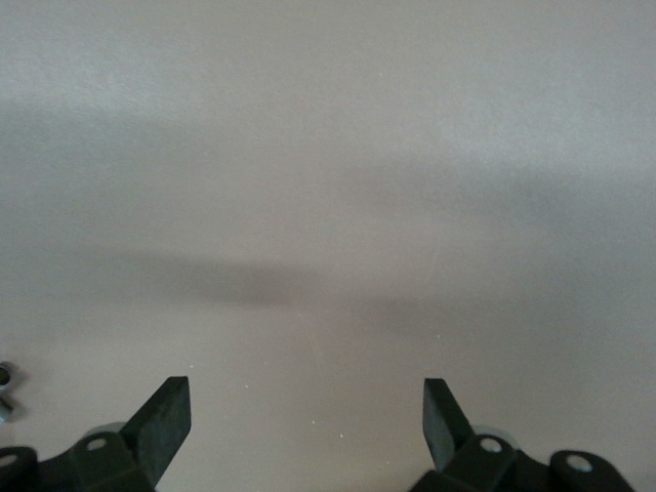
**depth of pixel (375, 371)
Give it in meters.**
0.295

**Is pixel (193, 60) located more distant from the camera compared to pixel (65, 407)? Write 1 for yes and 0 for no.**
0

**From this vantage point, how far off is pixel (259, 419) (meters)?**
0.301

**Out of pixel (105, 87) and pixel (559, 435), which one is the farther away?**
pixel (559, 435)

